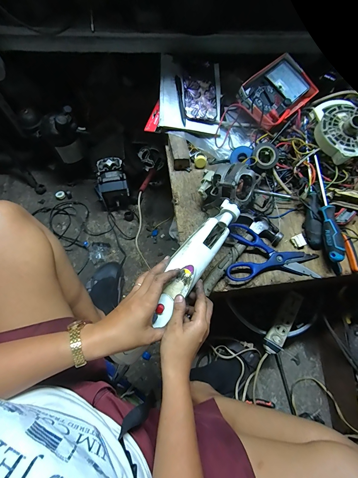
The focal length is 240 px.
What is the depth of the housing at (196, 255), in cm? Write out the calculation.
Opposite edges: (237, 205), (153, 326)
Actual span across the line of sight ≈ 26.6 cm
Apparent span = √((237 - 153)² + (326 - 205)²) = 147 px
Depth = focal length · actual span / apparent span = 240 · 26.6 / 147 = 43.4 cm
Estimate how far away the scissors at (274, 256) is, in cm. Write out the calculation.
Opposite edges: (225, 269), (320, 277)
Actual span across the line of sight ≈ 19.7 cm
Apparent span = √((320 - 225)² + (277 - 269)²) = 95 px
Depth = focal length · actual span / apparent span = 240 · 19.7 / 95 = 49.8 cm
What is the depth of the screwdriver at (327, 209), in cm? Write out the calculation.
Opposite edges: (316, 155), (336, 263)
Actual span across the line of sight ≈ 23.1 cm
Apparent span = √((336 - 316)² + (263 - 155)²) = 110 px
Depth = focal length · actual span / apparent span = 240 · 23.1 / 110 = 50.4 cm
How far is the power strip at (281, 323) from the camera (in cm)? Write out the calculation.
Opposite edges: (296, 293), (268, 353)
Actual span across the line of sight ≈ 18.4 cm
Apparent span = √((296 - 268)² + (353 - 293)²) = 66 px
Depth = focal length · actual span / apparent span = 240 · 18.4 / 66 = 66.9 cm
